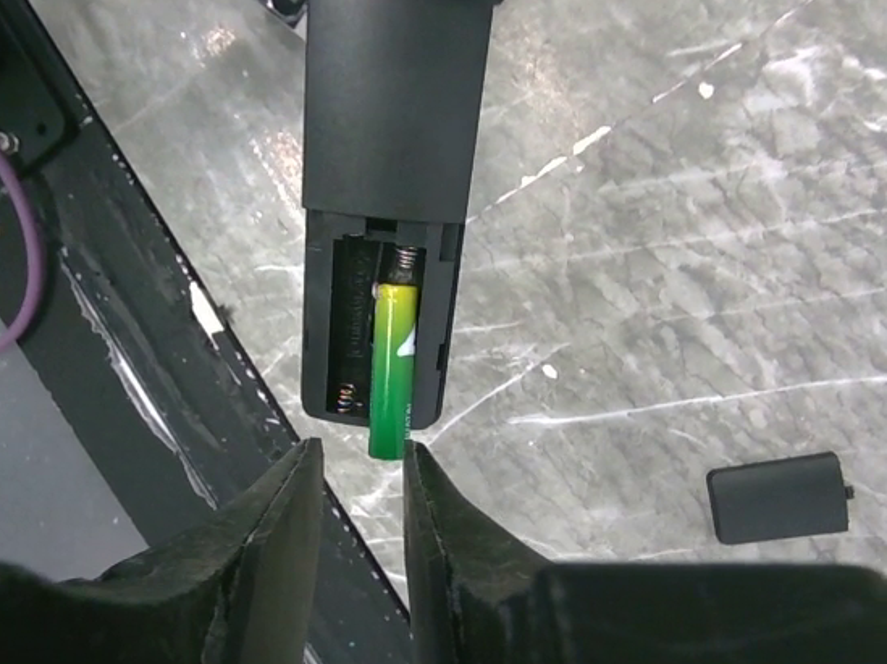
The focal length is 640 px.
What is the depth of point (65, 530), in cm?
39.1
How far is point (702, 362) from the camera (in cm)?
29.8
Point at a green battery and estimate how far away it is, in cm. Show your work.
Position in the image: (396, 301)
Edges: (388, 459), (397, 285)
Size in the image = sqrt((397 - 388)**2 + (459 - 285)**2) = 174 px
Real size ~ 4.3 cm
Depth = focal length * real size / size in the image = 640 * 4.3 / 174 = 15.8 cm
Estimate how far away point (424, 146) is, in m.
0.14
